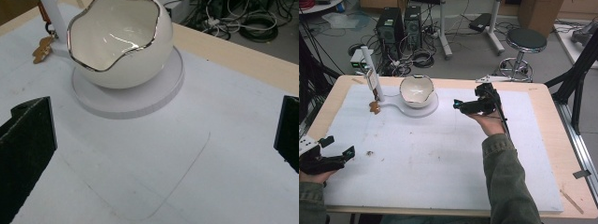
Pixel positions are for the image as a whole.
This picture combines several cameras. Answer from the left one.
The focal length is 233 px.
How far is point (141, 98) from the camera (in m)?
0.302
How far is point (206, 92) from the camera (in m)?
0.310
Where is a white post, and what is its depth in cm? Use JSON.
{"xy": [44, 0], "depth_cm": 35.2}
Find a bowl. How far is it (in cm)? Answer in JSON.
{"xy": [120, 40], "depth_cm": 34.1}
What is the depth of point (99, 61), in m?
0.337
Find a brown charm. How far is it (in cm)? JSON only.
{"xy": [42, 49], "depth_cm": 40.7}
